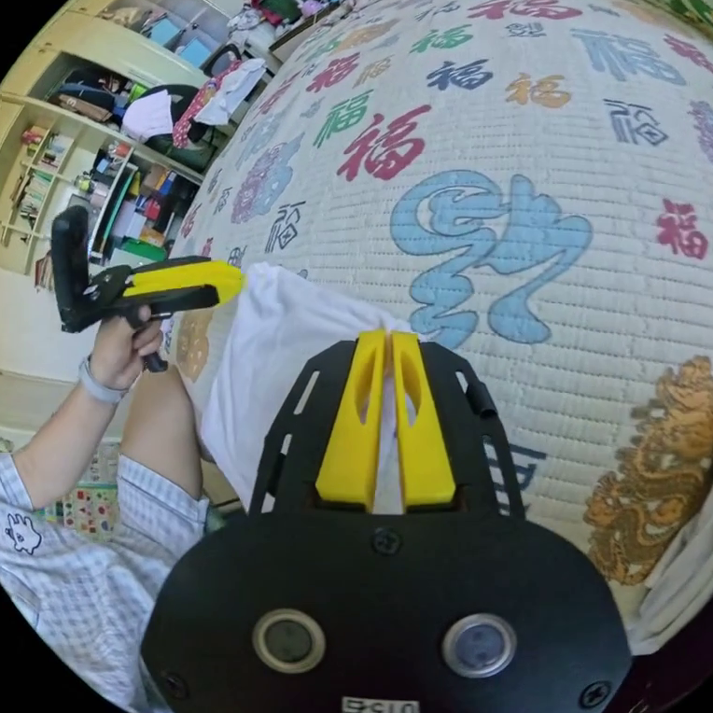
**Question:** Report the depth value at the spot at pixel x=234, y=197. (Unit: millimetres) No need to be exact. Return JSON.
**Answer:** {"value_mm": 361}

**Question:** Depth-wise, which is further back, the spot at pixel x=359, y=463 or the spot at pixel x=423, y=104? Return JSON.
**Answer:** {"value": "spot at pixel x=423, y=104"}

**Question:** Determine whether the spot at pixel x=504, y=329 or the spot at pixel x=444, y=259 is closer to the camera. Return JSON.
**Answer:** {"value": "spot at pixel x=504, y=329"}

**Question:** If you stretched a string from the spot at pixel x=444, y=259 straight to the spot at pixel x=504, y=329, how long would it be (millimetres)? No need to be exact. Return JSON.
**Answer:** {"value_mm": 56}

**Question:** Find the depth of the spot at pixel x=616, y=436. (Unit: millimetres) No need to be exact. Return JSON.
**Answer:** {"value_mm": 82}

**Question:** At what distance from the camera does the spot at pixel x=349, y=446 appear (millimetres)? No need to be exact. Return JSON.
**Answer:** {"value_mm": 72}

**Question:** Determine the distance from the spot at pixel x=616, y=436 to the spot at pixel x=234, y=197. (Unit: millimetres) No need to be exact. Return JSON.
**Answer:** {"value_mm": 524}

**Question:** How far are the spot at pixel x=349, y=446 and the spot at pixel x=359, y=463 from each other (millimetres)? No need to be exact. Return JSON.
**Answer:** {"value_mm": 6}

